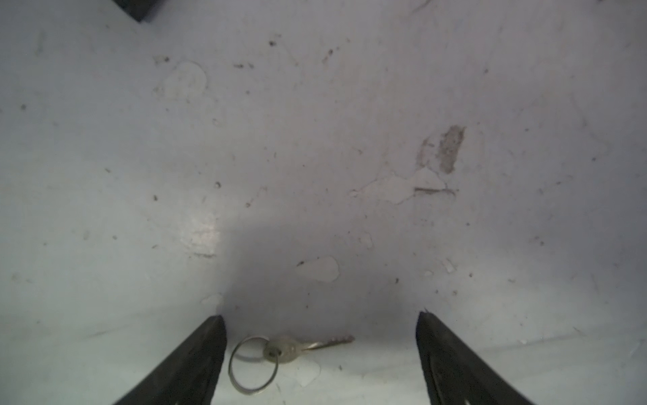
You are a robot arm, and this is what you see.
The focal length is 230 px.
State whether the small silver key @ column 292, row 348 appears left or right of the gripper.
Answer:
Left
